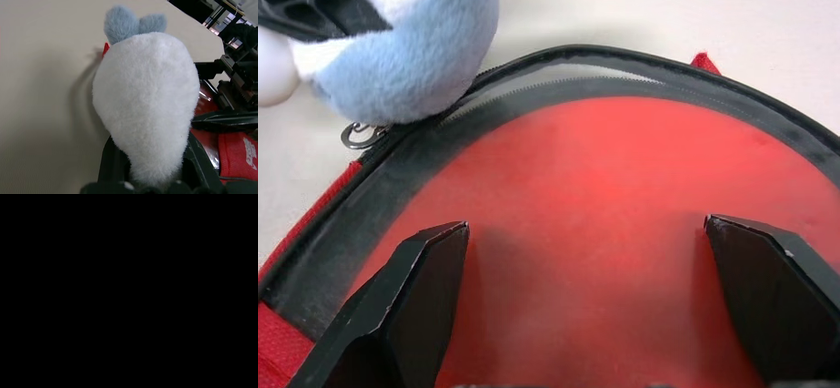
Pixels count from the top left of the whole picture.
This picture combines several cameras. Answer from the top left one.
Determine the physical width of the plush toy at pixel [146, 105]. Approx. 4.5 centimeters.
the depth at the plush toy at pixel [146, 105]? Approx. 5.7 centimeters.
